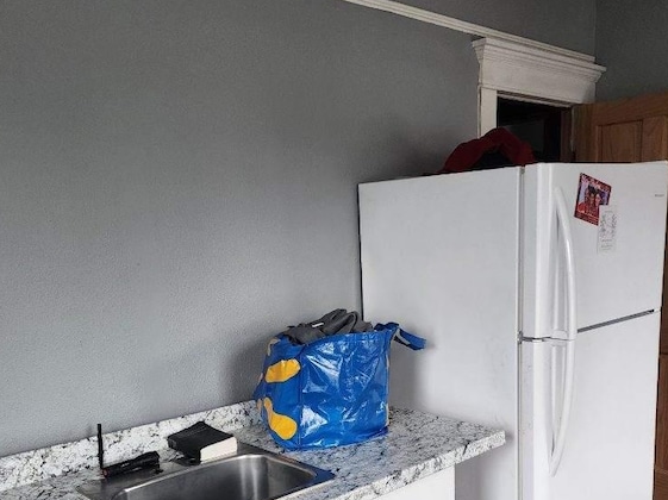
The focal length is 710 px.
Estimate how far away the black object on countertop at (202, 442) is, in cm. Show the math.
Endpoints: (172, 451), (231, 434)
Actual span ≈ 16.1 cm
Apparent span = √((231 - 172)² + (451 - 434)²) = 61 px
Distance = focal length × actual span / apparent span = 710 × 16.1 / 61 = 187.4 cm
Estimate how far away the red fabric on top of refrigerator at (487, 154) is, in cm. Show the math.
Endpoints: (441, 169), (534, 159)
Actual span ≈ 30.2 cm
Apparent span = √((534 - 441)² + (169 - 159)²) = 94 px
Distance = focal length × actual span / apparent span = 710 × 30.2 / 94 = 228.1 cm
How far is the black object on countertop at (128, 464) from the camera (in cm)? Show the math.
Endpoints: (97, 456), (159, 456)
Actual span ≈ 15.7 cm
Apparent span = 159 - 97 = 62 px
Distance = focal length × actual span / apparent span = 710 × 15.7 / 62 = 179.8 cm
